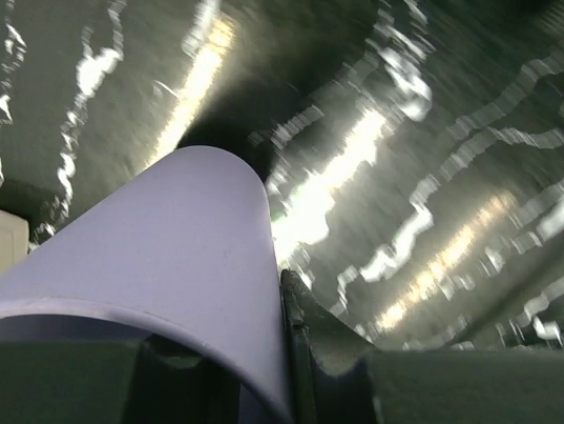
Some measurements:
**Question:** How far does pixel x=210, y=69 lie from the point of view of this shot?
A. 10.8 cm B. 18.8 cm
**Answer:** B.

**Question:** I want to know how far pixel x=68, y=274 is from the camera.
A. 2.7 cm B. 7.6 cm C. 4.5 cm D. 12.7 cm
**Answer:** B.

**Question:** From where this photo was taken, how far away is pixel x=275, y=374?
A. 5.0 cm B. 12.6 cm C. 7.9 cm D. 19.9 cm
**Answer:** C.

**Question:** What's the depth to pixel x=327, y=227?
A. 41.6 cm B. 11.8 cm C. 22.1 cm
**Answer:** C.

